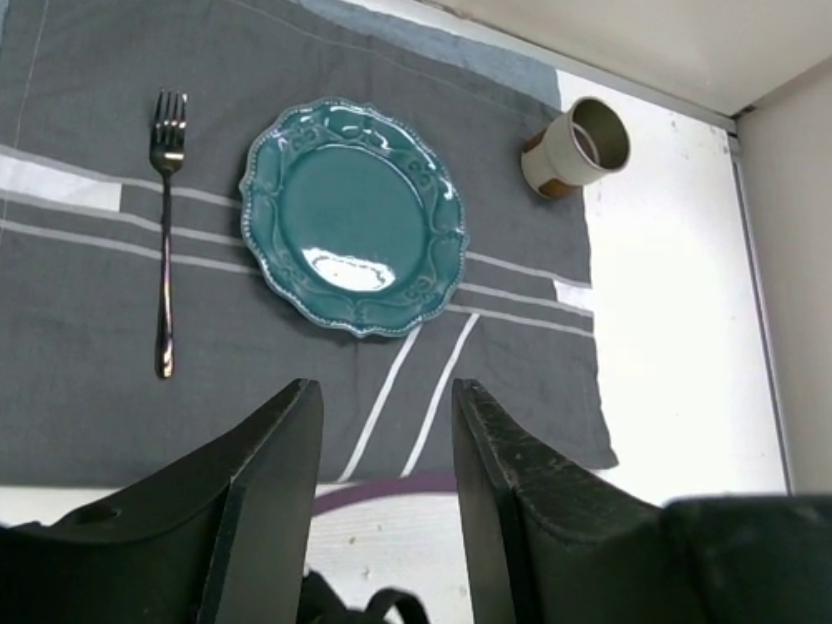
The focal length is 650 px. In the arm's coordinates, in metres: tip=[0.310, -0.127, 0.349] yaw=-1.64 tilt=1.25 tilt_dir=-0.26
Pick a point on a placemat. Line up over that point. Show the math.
Placemat: at (50, 397)
Spot straight below the gripper: (153, 478)
Gap right in the image ≈ -0.068 m
Gap up in the image ≈ 0.047 m
Image right, in the arm's axes = (cos(yaw), sin(yaw)) = (cos(-1.64), sin(-1.64)) = (-0.069, -0.998)
Image up, in the arm's axes = (-sin(yaw), cos(yaw)) = (0.998, -0.069)
Move = gap right × image right + gap up × image up = -0.068 × (-0.069, -0.998) + 0.047 × (0.998, -0.069) = (0.052, 0.065) m
New position = tip + move = (0.310, -0.127) + (0.052, 0.065) = (0.362, -0.062) m
Length of the move = √(0.052² + 0.065²) = 0.083 m
Lined up before the move (within 0.02 m)? 0.083 ≥ 0.02, so no
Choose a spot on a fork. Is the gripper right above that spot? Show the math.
Fork: at (168, 118)
Spot straight below the gripper: (153, 478)
Gap right in the image ≈ -0.021 m (as if seen from straight overhead; perspective puts the point's pixel right of the landing spot)
Gap up in the image ≈ 0.258 m
Image right, in the arm's axes = (cos(yaw), sin(yaw)) = (cos(-1.64), sin(-1.64)) = (-0.069, -0.998)
Image up, in the arm's axes = (-sin(yaw), cos(yaw)) = (0.998, -0.069)
Move = gap right × image right + gap up × image up = -0.021 × (-0.069, -0.998) + 0.258 × (0.998, -0.069) = (0.259, 0.003) m
New position = tip + move = (0.310, -0.127) + (0.259, 0.003) = (0.569, -0.124) m
Length of the move = √(0.259² + 0.003²) = 0.259 m
Lined up (within 0.02 m)? 0.259 ≥ 0.02, so no
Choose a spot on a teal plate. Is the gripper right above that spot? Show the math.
Teal plate: at (354, 228)
Spot straight below the gripper: (153, 478)
Gap right in the image ≈ 0.135 m
Gap up in the image ≈ 0.207 m
Image right, in the arm's axes = (cos(yaw), sin(yaw)) = (cos(-1.64), sin(-1.64)) = (-0.069, -0.998)
Image up, in the arm's axes = (-sin(yaw), cos(yaw)) = (0.998, -0.069)
Move = gap right × image right + gap up × image up = 0.135 × (-0.069, -0.998) + 0.207 × (0.998, -0.069) = (0.197, -0.149) m
New position = tip + move = (0.310, -0.127) + (0.197, -0.149) = (0.507, -0.276) m
Length of the move = √(0.197² + (-0.149)²) = 0.247 m
Lined up (within 0.02 m)? 0.247 ≥ 0.02, so no
